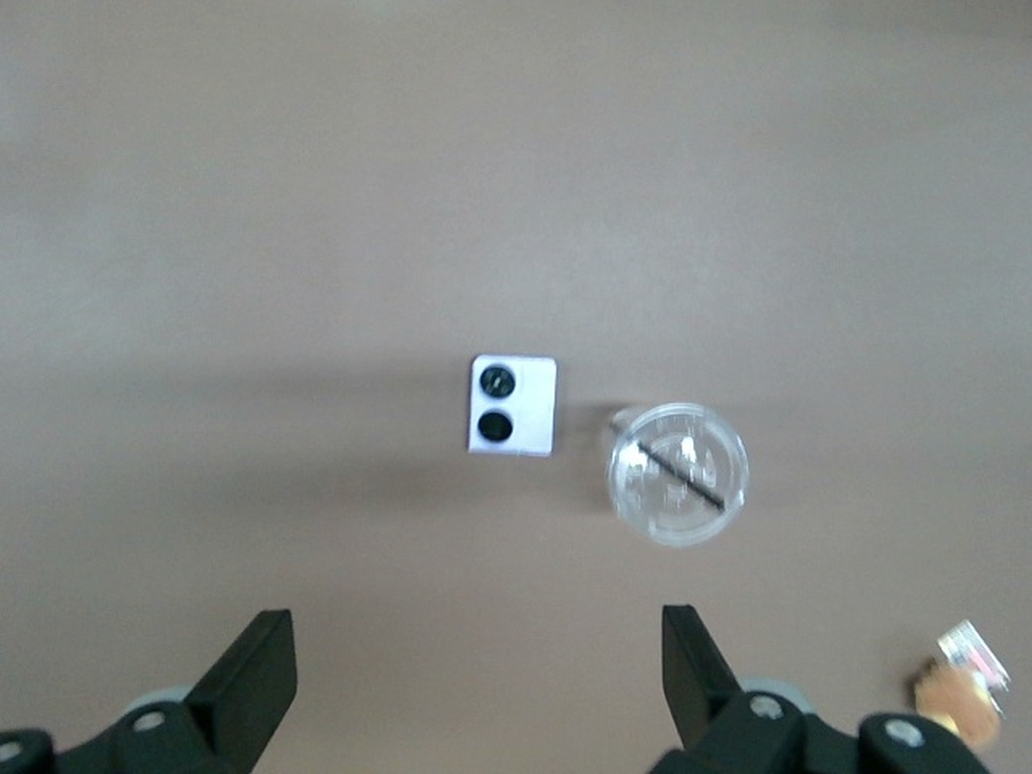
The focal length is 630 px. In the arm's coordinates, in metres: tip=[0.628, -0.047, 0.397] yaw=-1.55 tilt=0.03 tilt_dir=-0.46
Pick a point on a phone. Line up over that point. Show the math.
Phone: pixel (511, 408)
Where the gripper would land: (498, 415)
Offset right in the picture ≈ 0.012 m
Offset up in the picture ≈ 0.006 m
Picture right, in the arm's axes = (cos(yaw), sin(yaw)) = (cos(-1.55), sin(-1.55)) = (0.021, -1.000)
Picture up, in the arm's axes = (-sin(yaw), cos(yaw)) = (1.000, 0.021)
Move = offset right × picture right + offset up × picture up = 0.012 × (0.021, -1.000) + 0.006 × (1.000, 0.021) = (0.006, -0.012) m
Goal = tip + move = (0.628, -0.047) + (0.006, -0.012) = (0.634, -0.059) m
Distance to move = √(0.006² + (-0.012)²) = 0.013 m
Lined up to begin with (within 0.02 m)? 0.013 < 0.02, so yes
